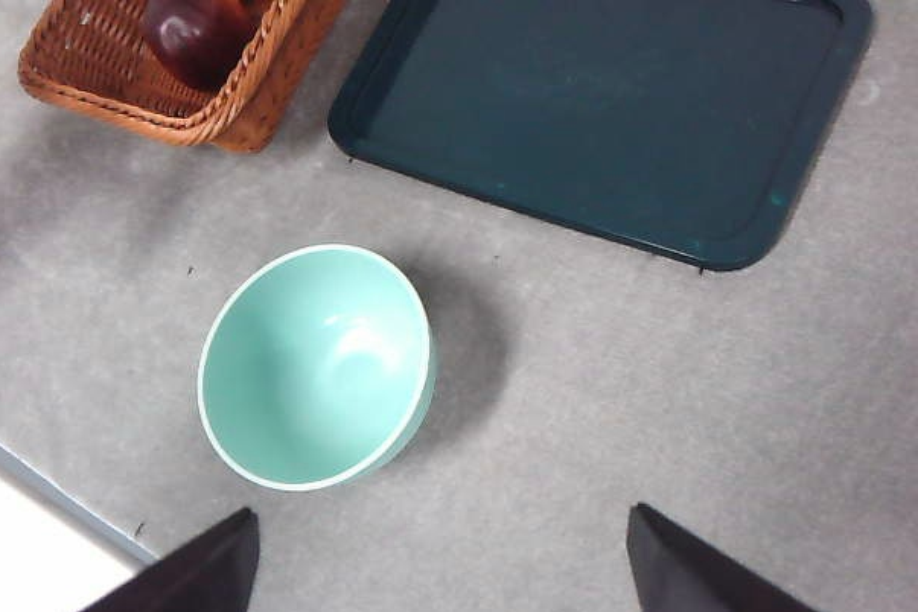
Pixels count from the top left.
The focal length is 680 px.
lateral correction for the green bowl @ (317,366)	left
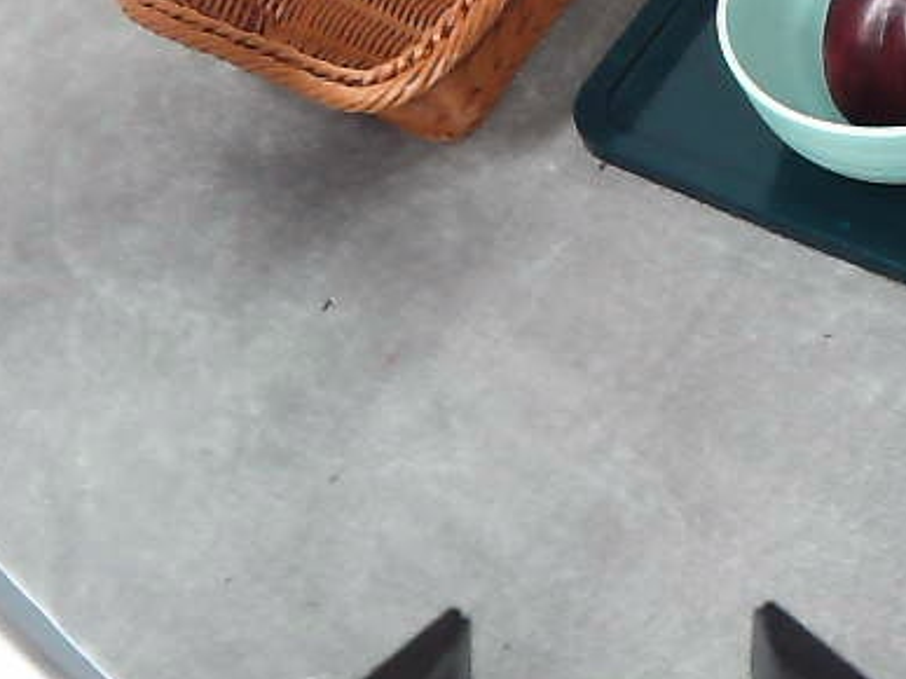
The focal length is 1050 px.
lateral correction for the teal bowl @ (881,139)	right
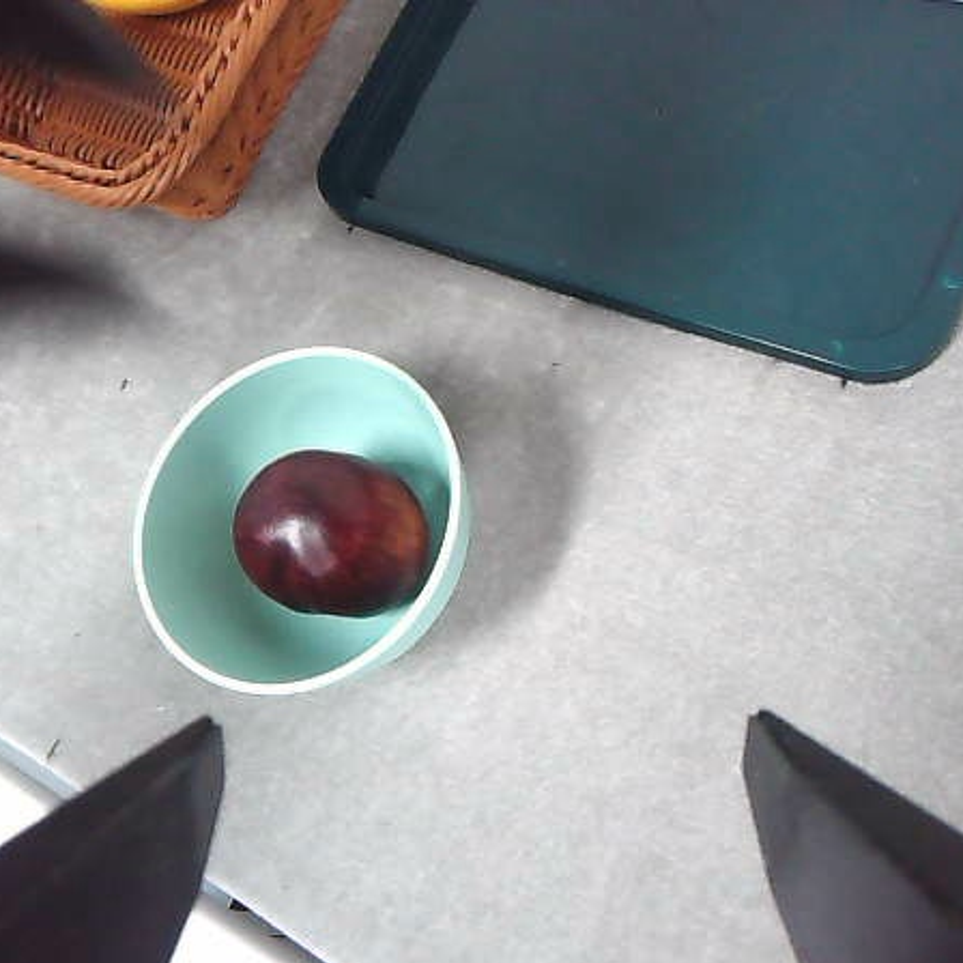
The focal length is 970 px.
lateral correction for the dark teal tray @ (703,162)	right
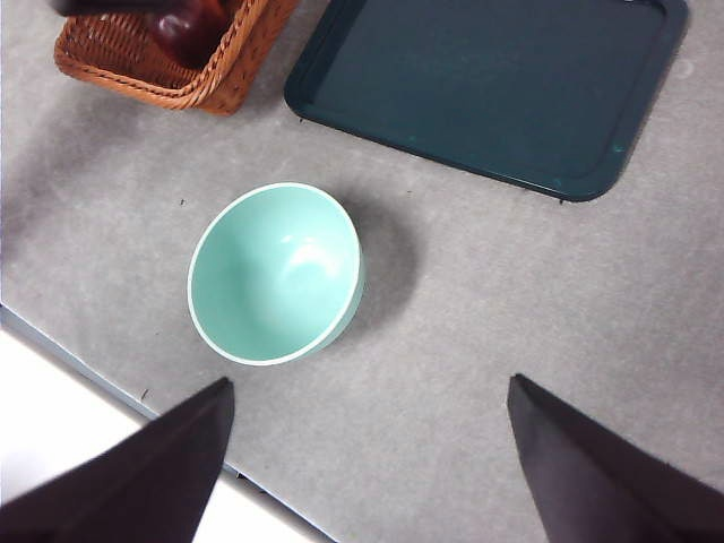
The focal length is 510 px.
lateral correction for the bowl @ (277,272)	left
